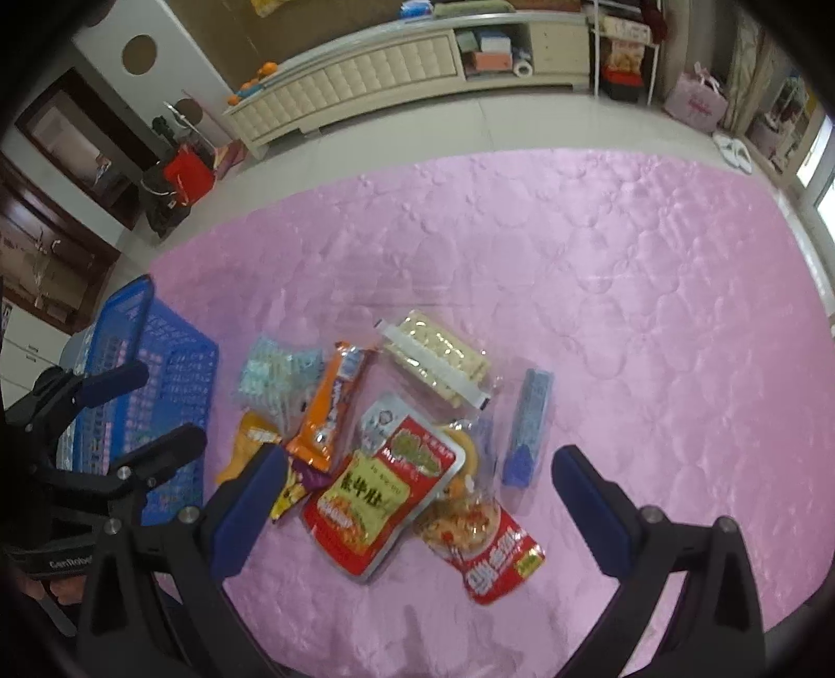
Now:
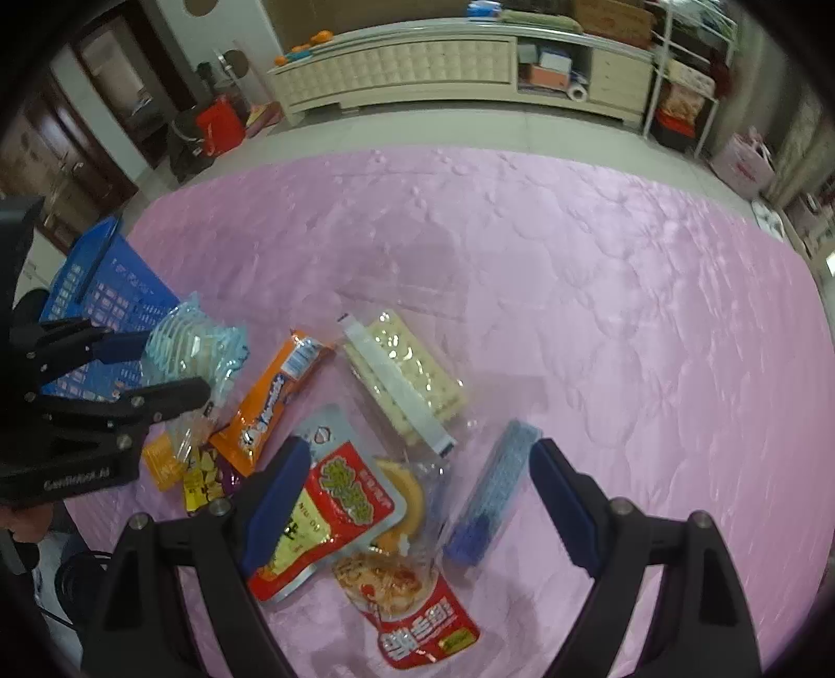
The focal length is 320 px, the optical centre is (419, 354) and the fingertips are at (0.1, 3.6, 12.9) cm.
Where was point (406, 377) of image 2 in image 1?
[441, 357]
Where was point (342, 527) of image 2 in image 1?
[418, 483]
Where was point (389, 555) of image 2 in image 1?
[460, 496]
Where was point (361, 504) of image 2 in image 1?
[430, 460]
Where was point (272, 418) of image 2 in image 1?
[338, 415]
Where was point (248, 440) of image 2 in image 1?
[321, 439]
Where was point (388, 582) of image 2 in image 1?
[462, 524]
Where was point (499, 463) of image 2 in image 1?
[526, 402]
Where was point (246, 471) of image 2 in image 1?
[324, 466]
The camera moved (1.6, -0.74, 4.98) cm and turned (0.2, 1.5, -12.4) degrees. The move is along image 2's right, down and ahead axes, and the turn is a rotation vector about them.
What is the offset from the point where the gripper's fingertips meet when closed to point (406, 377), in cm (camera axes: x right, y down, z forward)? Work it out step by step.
In image 1: (441, 357)
Lens distortion: small
Without the rotation = (441, 357) rotated by (-0.2, -1.5, 12.4) degrees = (431, 362)
Shift in x = 431 − 406 = 25 px
Pixels from centre = 431 − 419 = 12 px
Depth = (focal length × move right − pixels from centre × move ahead) ÷ shift = (320 × 1.6 − 12 × 4.98) ÷ 25 = (512 − 59.76) ÷ 25 = 452.24 ÷ 25 = 18.1 cm
Right of the camera = (x − centre x) × depth ÷ focal length = (406 − 419) × 18.1 ÷ 320 = -0.7 cm
Down from the camera = (y − centre y) × depth ÷ focal length = (377 − 354) × 18.1 ÷ 320 = 1.3 cm
Offset = (right, down, depth) − fingertips = (-0.7, 1.3, 18.1) − (0.1, 3.6, 12.9) = (-0.8, -2.3, 5.2) cm
Between the fingers? no
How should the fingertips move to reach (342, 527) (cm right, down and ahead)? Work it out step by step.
In image 1: (418, 483)
Lens distortion: too large to triangulate
Estimated depth ≈ 14.0 cm
Right of the camera ≈ -3.9 cm
Down from the camera ≈ 8.6 cm
Offset = (right, down, depth) − fingertips = (-3.9, 8.6, 14.0) − (0.1, 3.6, 12.9) = (-4.0, 5.0, 1.1) cm
Between the fingers? no
